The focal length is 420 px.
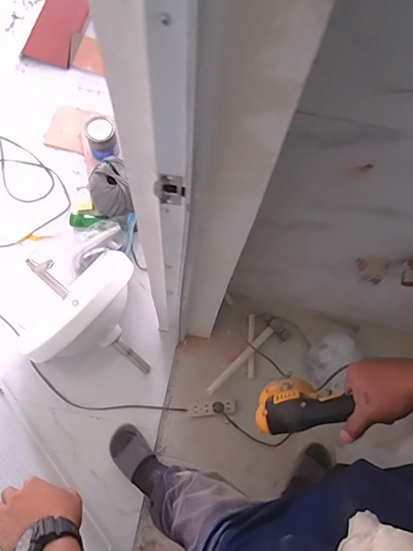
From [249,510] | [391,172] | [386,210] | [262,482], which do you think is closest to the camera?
[249,510]

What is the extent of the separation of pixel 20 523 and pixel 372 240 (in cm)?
81.3

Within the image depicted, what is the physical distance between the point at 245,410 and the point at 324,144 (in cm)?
90.6

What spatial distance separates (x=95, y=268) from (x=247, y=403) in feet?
2.12

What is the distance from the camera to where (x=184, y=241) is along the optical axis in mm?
582

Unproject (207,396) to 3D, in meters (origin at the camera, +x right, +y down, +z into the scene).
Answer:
(0.000, 0.386, 1.342)

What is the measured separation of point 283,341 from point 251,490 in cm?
45.0

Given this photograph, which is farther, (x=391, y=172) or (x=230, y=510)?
(x=391, y=172)

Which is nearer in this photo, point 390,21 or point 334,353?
point 390,21

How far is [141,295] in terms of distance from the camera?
134.6 cm

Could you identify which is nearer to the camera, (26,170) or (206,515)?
(206,515)

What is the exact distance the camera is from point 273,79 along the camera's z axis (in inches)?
13.34

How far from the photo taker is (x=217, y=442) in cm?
127.7

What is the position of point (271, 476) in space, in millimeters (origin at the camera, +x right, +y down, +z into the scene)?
(187, 589, 1249)

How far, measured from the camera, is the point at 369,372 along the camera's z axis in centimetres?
55.6

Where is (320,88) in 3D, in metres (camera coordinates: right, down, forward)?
(0.149, -0.246, 0.570)

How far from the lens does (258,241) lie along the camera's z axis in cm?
103.2

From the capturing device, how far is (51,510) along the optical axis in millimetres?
490

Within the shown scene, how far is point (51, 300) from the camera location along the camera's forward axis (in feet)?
4.43

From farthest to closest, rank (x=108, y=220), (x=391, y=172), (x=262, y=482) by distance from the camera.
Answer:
(x=108, y=220)
(x=262, y=482)
(x=391, y=172)

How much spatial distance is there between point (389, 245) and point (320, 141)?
14.60 inches

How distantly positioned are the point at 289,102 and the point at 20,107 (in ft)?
5.23

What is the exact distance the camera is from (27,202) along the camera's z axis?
1.49 metres
